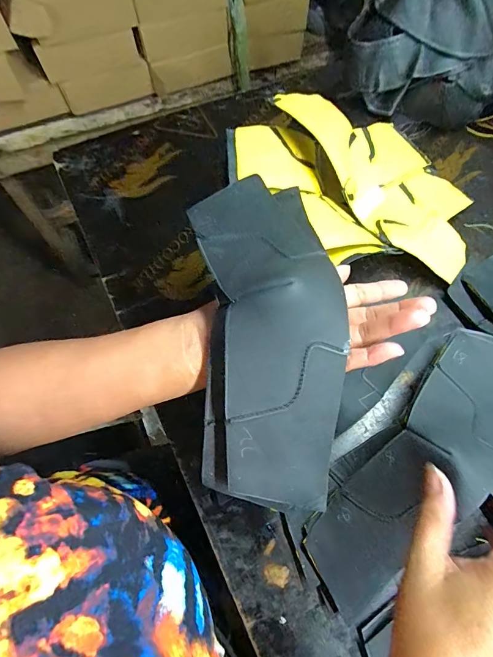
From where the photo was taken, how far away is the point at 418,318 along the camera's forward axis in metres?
0.229

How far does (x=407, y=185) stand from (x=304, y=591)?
487mm

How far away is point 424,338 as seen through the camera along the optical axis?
0.410 metres

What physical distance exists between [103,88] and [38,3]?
17.2 centimetres

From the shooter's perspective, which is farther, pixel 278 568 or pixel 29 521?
pixel 278 568

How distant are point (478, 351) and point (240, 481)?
27.4 cm

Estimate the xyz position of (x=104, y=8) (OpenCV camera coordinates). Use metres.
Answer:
(-0.269, -0.615, 0.817)

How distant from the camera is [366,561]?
29.3cm

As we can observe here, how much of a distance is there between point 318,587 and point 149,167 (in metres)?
0.538

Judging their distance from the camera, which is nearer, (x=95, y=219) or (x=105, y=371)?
(x=105, y=371)

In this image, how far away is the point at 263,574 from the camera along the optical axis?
0.992 ft

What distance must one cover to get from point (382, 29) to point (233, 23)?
1.857 feet

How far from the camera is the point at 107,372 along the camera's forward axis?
0.875 feet

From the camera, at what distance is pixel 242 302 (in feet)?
0.755

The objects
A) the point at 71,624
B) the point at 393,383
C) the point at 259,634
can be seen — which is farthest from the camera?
the point at 393,383

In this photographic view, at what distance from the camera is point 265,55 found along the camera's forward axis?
100.1cm

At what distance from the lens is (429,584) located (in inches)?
7.22

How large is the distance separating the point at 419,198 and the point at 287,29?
2.482 ft

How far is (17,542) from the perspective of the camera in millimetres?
183

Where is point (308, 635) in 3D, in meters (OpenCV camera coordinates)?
(0.055, 0.269, 0.279)

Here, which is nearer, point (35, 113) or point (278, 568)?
point (278, 568)

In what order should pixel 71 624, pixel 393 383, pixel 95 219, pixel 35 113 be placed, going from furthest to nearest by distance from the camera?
pixel 35 113
pixel 95 219
pixel 393 383
pixel 71 624

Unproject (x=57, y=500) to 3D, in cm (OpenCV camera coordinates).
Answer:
(-11.4, 10.9, 22.1)
